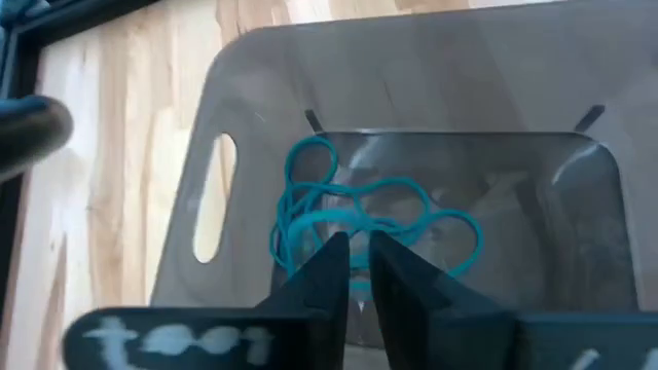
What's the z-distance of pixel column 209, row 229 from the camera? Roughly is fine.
It's about 8 in away.
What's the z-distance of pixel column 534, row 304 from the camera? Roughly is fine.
It's about 6 in away.
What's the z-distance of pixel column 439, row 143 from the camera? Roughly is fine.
It's about 7 in away.
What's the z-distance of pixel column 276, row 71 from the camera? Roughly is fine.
It's about 9 in away.
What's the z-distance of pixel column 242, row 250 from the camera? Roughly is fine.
It's about 8 in away.
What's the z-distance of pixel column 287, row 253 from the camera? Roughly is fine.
It's about 7 in away.
